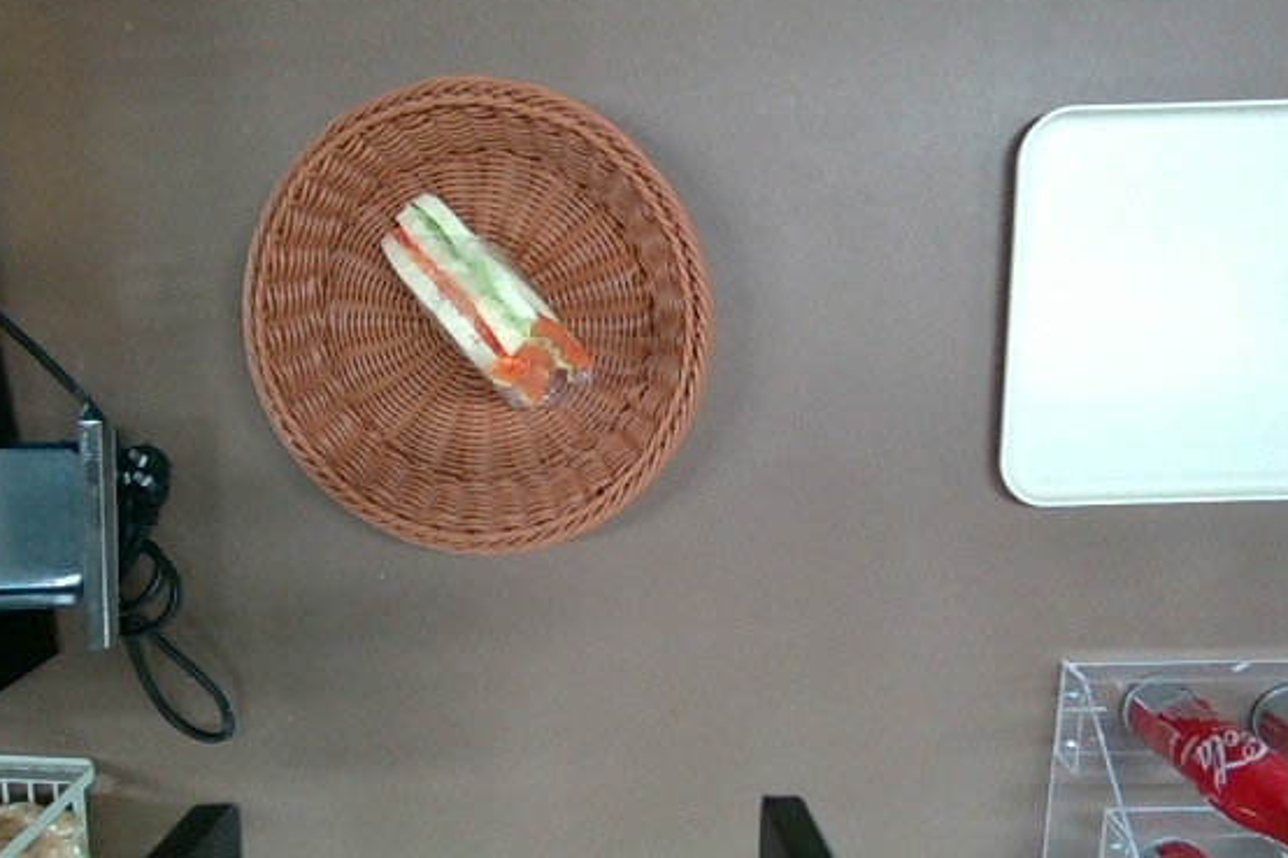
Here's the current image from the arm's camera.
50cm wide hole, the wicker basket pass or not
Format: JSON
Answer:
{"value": true}
